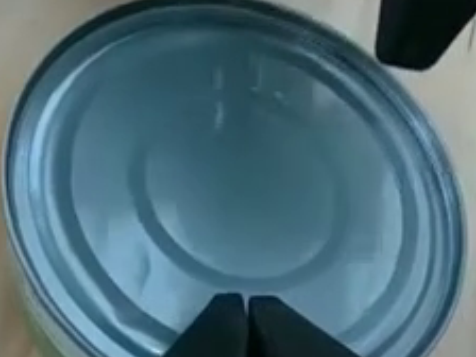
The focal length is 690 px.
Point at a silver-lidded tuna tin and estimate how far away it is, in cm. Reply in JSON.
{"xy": [226, 164], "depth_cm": 11.0}
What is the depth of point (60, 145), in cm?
10.6
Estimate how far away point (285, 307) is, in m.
0.10
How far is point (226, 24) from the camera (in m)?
0.12
